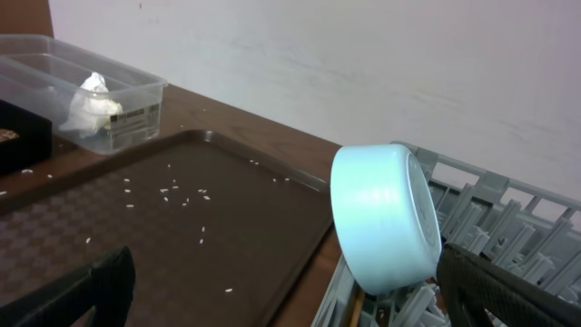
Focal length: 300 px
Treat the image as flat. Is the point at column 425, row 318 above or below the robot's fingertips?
Below.
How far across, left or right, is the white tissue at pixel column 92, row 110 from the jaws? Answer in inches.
Left: 10.1 inches.
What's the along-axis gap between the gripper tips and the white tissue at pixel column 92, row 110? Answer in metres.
Approx. 0.301 metres.
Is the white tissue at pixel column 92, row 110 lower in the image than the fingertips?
No.
